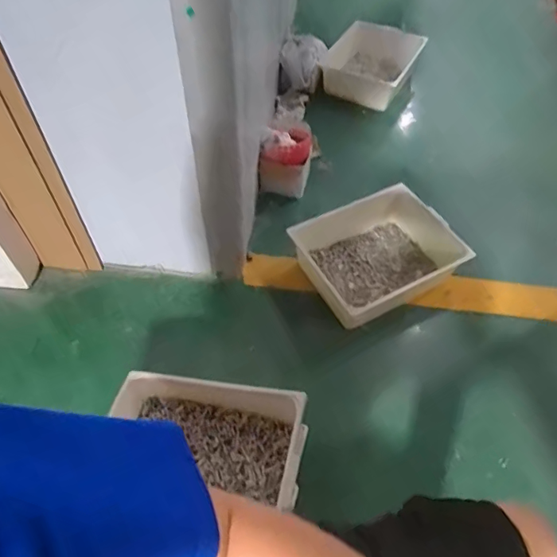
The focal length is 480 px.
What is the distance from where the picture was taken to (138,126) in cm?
78.5

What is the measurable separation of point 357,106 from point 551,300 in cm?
88.0

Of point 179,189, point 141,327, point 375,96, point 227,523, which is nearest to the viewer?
point 227,523

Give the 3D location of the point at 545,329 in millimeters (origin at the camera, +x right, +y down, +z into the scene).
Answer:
(605, 116, 1085)

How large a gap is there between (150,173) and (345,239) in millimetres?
576

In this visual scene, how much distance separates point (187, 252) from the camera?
3.899 ft

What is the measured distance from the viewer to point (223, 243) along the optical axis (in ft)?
3.828

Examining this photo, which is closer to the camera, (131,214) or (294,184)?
(131,214)

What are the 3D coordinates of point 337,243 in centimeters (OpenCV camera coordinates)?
(15.9, -9.3, 128.5)

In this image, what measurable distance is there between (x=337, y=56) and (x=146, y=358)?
4.134 feet

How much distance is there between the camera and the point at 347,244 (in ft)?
4.202

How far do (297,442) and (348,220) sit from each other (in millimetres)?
678

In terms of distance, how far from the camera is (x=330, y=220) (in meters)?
1.226

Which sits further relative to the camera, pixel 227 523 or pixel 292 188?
pixel 292 188

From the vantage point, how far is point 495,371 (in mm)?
1103

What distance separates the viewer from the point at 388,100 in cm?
162.3

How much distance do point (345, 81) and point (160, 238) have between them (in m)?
0.937

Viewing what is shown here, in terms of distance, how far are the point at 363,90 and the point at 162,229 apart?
3.053 feet

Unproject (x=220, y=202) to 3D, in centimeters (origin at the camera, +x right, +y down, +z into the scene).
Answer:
(-13.1, -17.3, 108.7)

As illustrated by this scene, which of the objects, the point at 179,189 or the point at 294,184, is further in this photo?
the point at 294,184

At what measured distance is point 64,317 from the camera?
44.08 inches

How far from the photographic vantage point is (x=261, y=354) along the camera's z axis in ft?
4.067

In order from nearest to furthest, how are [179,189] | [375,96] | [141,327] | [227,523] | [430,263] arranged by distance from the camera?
[227,523], [179,189], [141,327], [430,263], [375,96]
